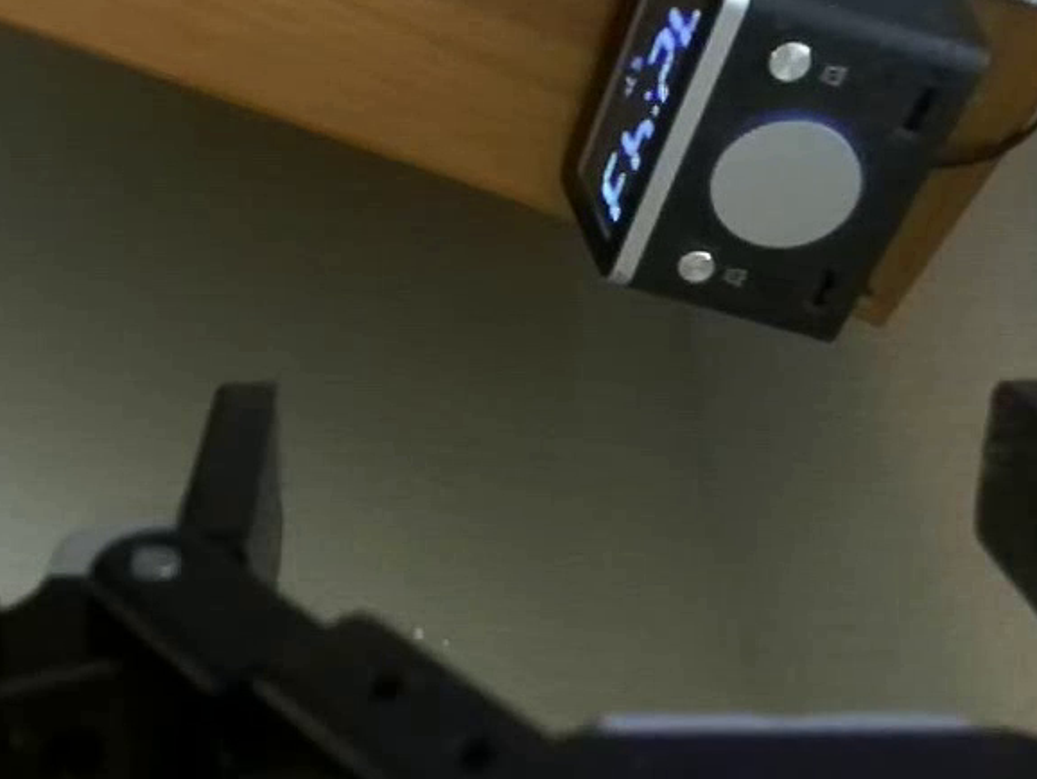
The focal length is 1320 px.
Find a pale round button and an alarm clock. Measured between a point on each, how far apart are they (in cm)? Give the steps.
Pale round button: pixel (784, 182), depth ~ 34.5 cm
Alarm clock: pixel (792, 65), depth ~ 32.5 cm
Gap across the image ~ 2.8 cm
Depth gap = 34.5 - 32.5 = 2.0 cm
Straight-line distance = sqrt(gap across the image**2 + depth gap**2) = sqrt(2.8**2 + 2.0**2) = 3.4 cm
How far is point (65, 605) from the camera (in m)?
0.115
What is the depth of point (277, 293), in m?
0.706
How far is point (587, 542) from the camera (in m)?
0.652
